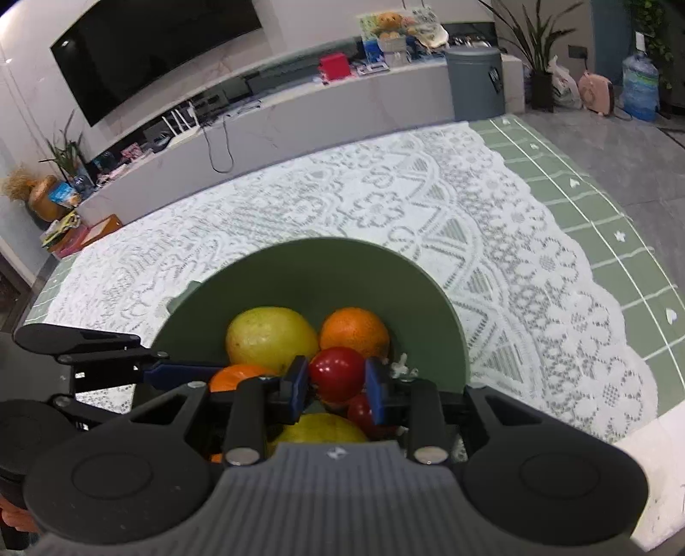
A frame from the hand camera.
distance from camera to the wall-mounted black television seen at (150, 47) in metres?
1.102 meters
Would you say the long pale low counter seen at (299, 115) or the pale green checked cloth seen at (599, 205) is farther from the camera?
the long pale low counter
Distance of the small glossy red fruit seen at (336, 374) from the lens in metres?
0.143 meters
